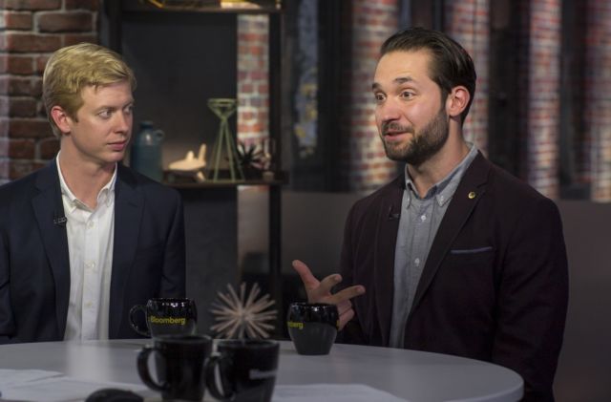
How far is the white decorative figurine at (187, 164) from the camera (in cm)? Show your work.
Endpoints: (168, 165), (206, 165)
True size: about 13.6 cm
Apparent size = 206 - 168 = 38 px
Focal length: about 1190 px
Distance from the camera = focal length * true size / apparent size = 1190 * 13.6 / 38 = 425.9 cm
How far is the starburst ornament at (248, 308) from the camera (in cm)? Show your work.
Endpoints: (210, 310), (278, 310)
True size: about 25.3 cm
Apparent size = 278 - 210 = 68 px
Distance from the camera = focal length * true size / apparent size = 1190 * 25.3 / 68 = 442.8 cm
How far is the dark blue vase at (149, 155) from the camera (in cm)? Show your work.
Endpoints: (150, 121), (147, 176)
True size: about 19.2 cm
Apparent size = sqrt((150 - 147)^2 + (176 - 121)^2) = 55 px
Distance from the camera = focal length * true size / apparent size = 1190 * 19.2 / 55 = 415.4 cm
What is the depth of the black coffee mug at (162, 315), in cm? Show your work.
Endpoints: (129, 319), (197, 314)
True size: about 11.7 cm
Apparent size = sqrt((197 - 129)^2 + (319 - 314)^2) = 68 px
Distance from the camera = focal length * true size / apparent size = 1190 * 11.7 / 68 = 204.8 cm
